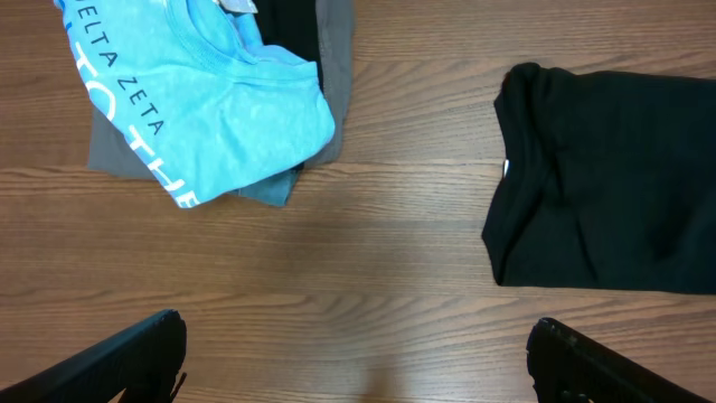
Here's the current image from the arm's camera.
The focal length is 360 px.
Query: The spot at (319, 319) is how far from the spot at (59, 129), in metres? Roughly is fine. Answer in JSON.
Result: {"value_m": 0.43}
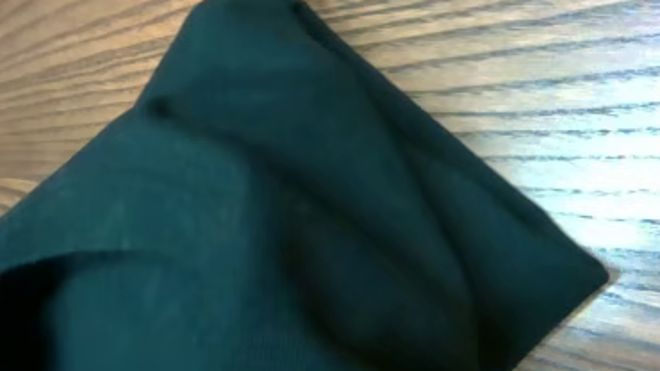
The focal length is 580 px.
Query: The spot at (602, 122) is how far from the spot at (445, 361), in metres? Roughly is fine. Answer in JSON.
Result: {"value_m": 0.08}
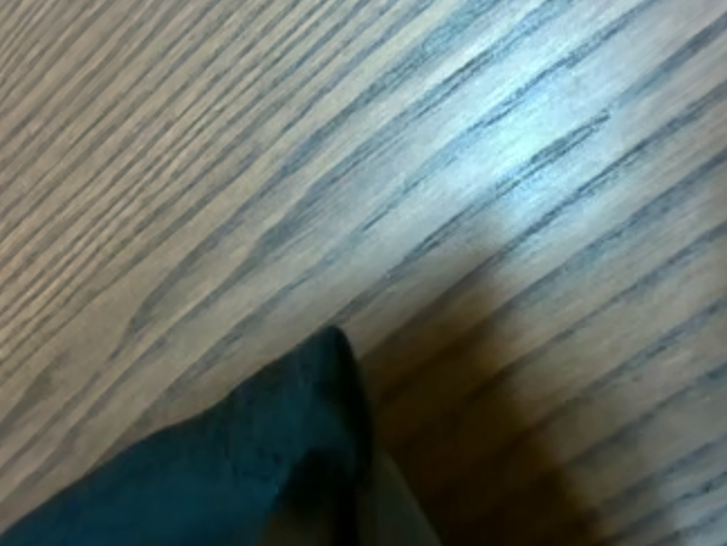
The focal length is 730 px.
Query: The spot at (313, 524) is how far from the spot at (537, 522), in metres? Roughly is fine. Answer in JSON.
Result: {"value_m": 0.09}
